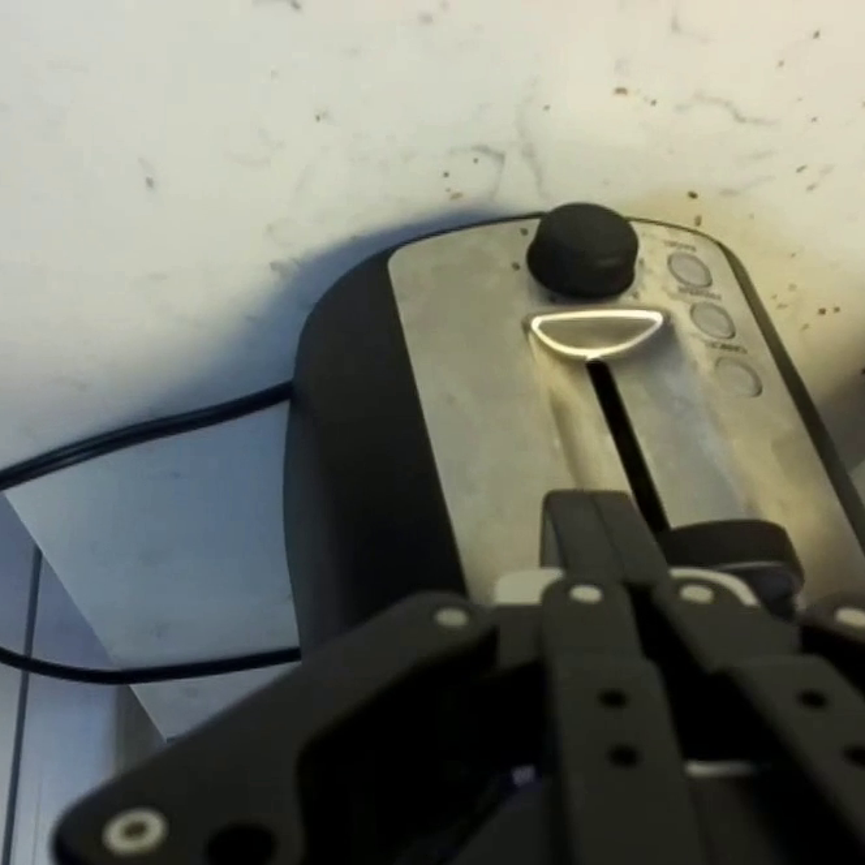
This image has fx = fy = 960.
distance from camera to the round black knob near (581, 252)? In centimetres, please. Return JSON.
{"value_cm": 24.3}
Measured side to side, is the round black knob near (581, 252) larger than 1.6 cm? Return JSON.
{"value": true}
